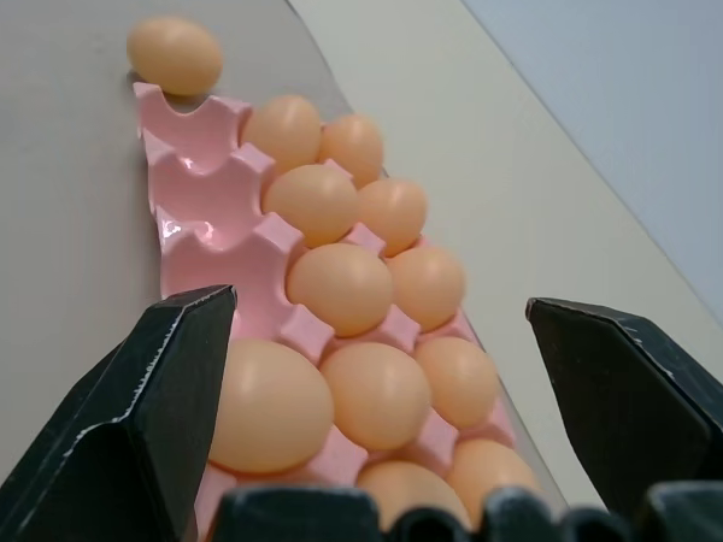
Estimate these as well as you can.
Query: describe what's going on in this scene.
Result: a gripper with two dark jaws is reaching over a pink tray that holds a bunch of light brown eggs. a few slots along the left side are empty, and one egg sits outside the tray on a grey surface. behind it there's a plain off-white area and a pale bluish patch in the top right corner.
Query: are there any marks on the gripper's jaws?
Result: yes, their dark edges have pale, scuffed-looking lines along them.
Query: Judging by depth only, is the point at <275, 181> nearer to the viewer than the point at <324, 259>? Return a boolean.
Result: False
Query: Next, the distance between the point at <424, 437> and the point at <275, 181>. Measure in centimetres.
Result: 13.0 cm
Query: i need the depth for the egg @ <268, 406>
Measure in centimetres.
Result: 13.5 cm
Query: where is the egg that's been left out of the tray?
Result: it's on the grey surface, just past the far left corner of the pink tray.
Query: how far apart the point at <350, 259> and the egg @ <268, 406>
Measure in centimetres.
Result: 7.4 cm
